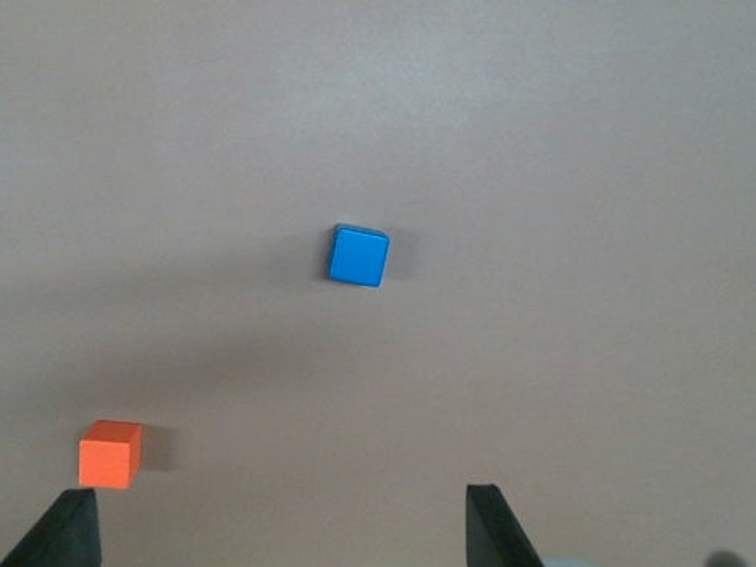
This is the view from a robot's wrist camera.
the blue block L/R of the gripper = right
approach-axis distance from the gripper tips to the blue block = 17.2 in
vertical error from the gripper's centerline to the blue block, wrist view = up by 1.1 in
